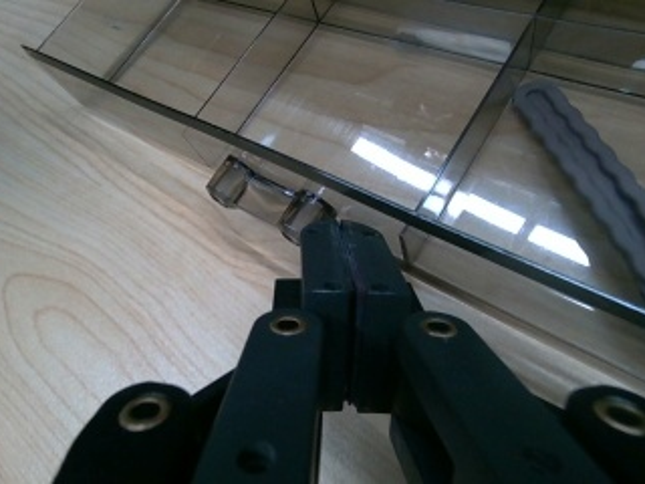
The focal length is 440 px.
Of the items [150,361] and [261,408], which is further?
[150,361]

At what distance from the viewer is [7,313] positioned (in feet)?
0.446

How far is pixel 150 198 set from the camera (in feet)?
0.466

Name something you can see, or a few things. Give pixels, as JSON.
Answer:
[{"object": "clear latch", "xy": [265, 198]}]

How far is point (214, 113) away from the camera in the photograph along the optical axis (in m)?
0.152

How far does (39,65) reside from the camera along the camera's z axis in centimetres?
19.6

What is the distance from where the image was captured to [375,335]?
0.074 metres

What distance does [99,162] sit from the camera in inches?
6.16

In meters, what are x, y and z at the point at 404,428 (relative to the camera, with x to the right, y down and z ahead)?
(0.013, 0.030, 0.071)

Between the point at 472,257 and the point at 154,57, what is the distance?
0.509 feet

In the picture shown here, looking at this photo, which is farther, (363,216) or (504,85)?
(504,85)

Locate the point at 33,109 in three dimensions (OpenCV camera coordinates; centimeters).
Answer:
(-12.5, -5.7, 18.3)

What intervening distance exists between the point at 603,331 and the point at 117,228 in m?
0.133

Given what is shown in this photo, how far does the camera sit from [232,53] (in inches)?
6.45

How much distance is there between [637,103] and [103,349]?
15.7 cm

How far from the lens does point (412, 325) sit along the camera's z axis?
0.070m

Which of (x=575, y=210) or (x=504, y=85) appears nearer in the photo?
(x=575, y=210)

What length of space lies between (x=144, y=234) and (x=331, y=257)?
79 millimetres
